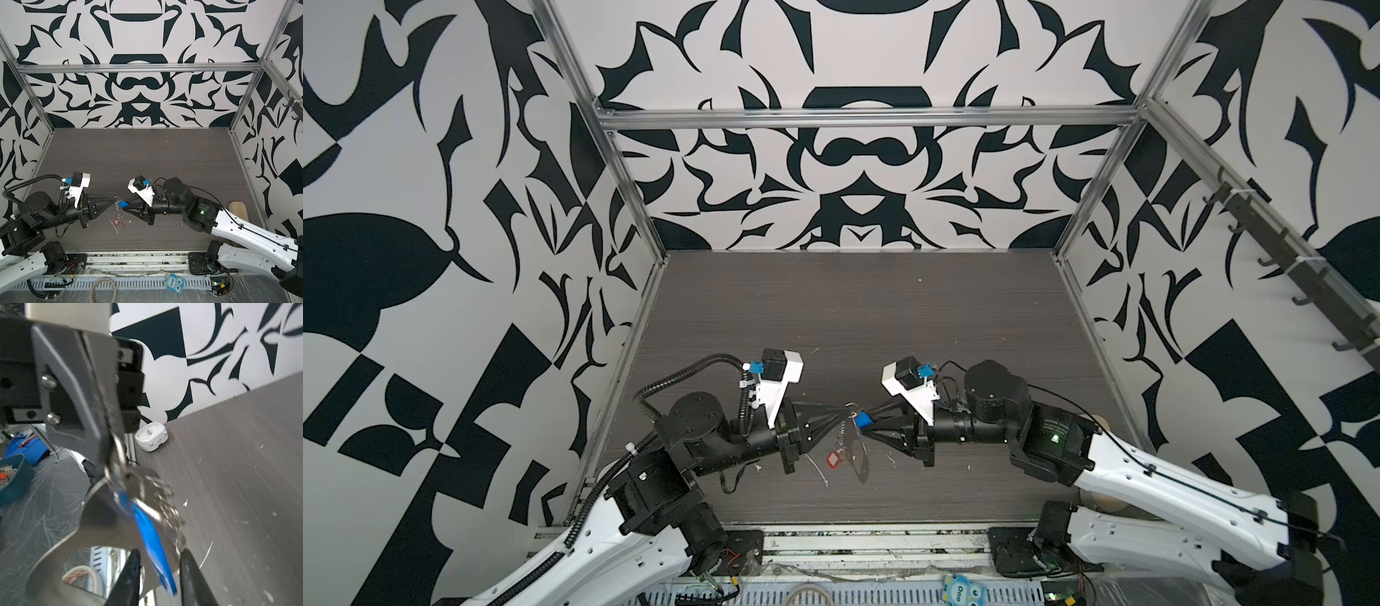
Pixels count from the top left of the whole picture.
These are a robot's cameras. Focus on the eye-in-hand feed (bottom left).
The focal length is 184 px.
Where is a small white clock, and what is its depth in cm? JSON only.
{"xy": [151, 436], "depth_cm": 56.2}
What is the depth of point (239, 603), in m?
0.286
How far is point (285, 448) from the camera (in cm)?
45.4
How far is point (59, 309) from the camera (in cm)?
11.4
